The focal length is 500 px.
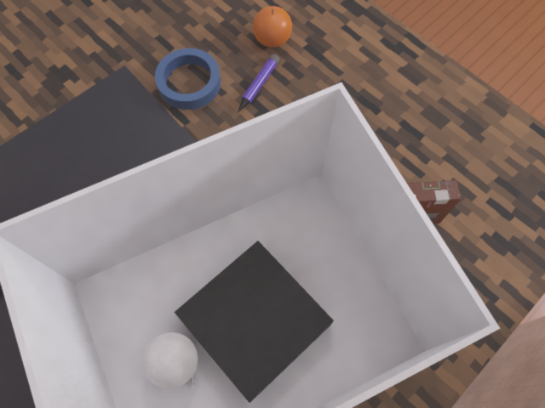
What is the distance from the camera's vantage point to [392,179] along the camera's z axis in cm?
52.8

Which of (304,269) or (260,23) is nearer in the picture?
(304,269)

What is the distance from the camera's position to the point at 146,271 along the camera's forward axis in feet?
2.309

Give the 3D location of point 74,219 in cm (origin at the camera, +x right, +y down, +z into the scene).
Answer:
(-21.5, 1.7, 54.7)

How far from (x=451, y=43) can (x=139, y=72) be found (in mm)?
1258

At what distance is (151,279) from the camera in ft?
2.296

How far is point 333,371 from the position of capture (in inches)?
25.67

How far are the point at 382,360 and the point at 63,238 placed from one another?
0.424 metres

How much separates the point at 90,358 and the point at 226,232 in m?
0.240

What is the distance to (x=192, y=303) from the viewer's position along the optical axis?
648 mm

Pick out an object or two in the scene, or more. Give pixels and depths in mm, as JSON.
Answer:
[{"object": "marker", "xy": [259, 81], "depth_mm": 811}, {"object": "box", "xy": [254, 320], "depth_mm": 640}]

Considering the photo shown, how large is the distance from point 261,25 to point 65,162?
0.375 m

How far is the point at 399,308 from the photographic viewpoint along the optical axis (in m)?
0.683

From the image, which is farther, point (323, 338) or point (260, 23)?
point (260, 23)

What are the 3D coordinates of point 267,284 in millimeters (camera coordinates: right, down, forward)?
(-6, 105, 657)

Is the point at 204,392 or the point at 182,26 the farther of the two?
the point at 182,26

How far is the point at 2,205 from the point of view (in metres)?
0.746

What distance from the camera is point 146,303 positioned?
2.253ft
